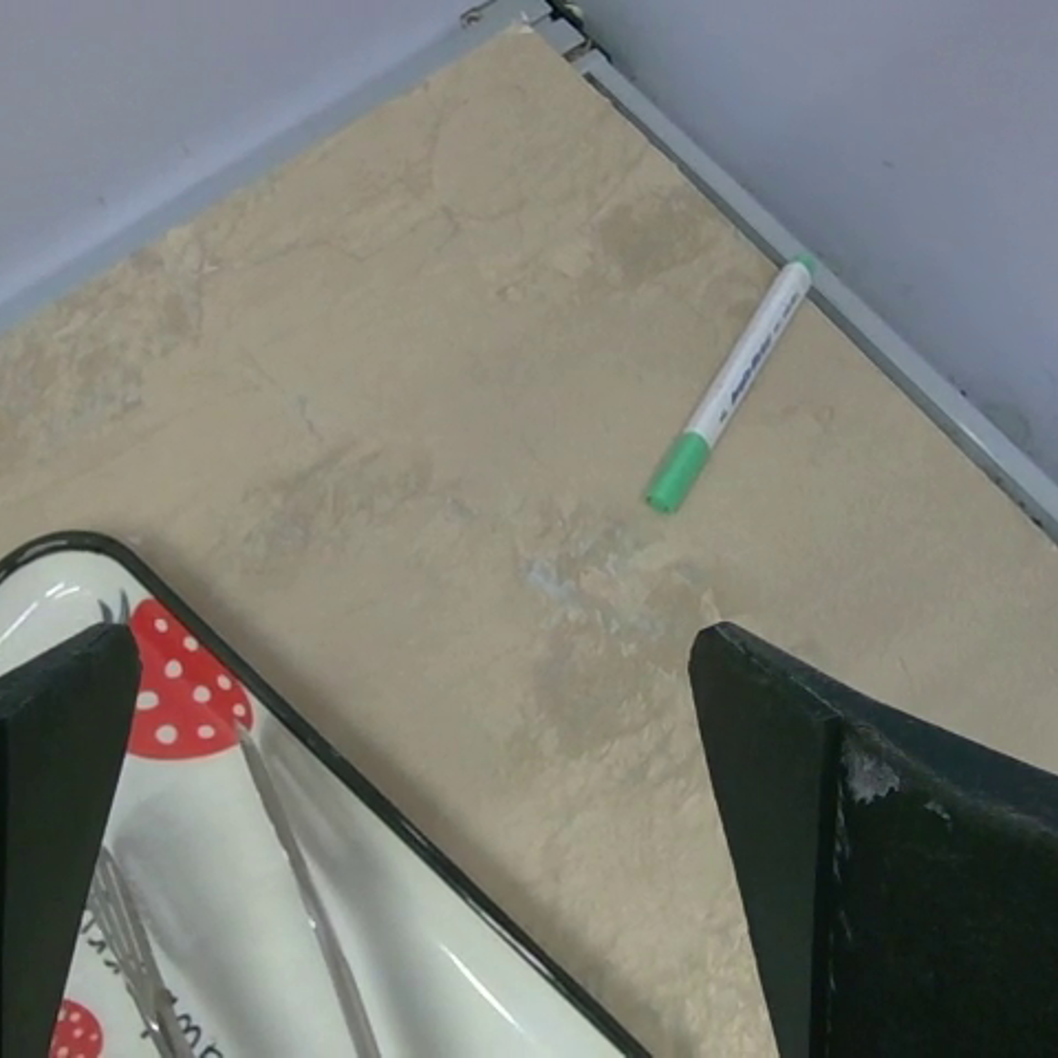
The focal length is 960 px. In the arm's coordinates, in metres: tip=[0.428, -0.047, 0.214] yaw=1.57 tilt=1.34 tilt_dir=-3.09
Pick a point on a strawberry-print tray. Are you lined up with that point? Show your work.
Strawberry-print tray: pixel (466, 992)
Going straight down, the gripper lands at: (552, 827)
Gap right in the picture ≈ -0.031 m
Gap up in the picture ≈ -0.051 m
Picture right, in the arm's axes = (cos(yaw), sin(yaw)) = (cos(1.57), sin(1.57)) = (0.001, 1.000)
Picture up, in the arm's axes = (-sin(yaw), cos(yaw)) = (-1.000, 0.001)
Move = gap right × picture right + gap up × picture up = -0.031 × (0.001, 1.000) + (-0.051) × (-1.000, 0.001) = (0.051, -0.031) m
Target = tip + move = (0.428, -0.047) + (0.051, -0.031) = (0.479, -0.078) m
Distance to move = √(0.051² + (-0.031)²) = 0.060 m
Lined up (within 0.02 m)? 0.060 ≥ 0.02, so no
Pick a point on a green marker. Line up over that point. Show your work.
Green marker: pixel (682, 463)
Going straight down, the gripper lands at: (552, 827)
Gap right in the picture ≈ 0.057 m
Gap up in the picture ≈ 0.128 m
Picture right, in the arm's axes = (cos(yaw), sin(yaw)) = (cos(1.57), sin(1.57)) = (0.001, 1.000)
Picture up, in the arm's axes = (-sin(yaw), cos(yaw)) = (-1.000, 0.001)
Move = gap right × picture right + gap up × picture up = 0.057 × (0.001, 1.000) + 0.128 × (-1.000, 0.001) = (-0.128, 0.057) m
Target = tip + move = (0.428, -0.047) + (-0.128, 0.057) = (0.300, 0.010) m
Distance to move = √((-0.128)² + 0.057²) = 0.140 m
Already lined up (within 0.02 m)? 0.140 ≥ 0.02, so no
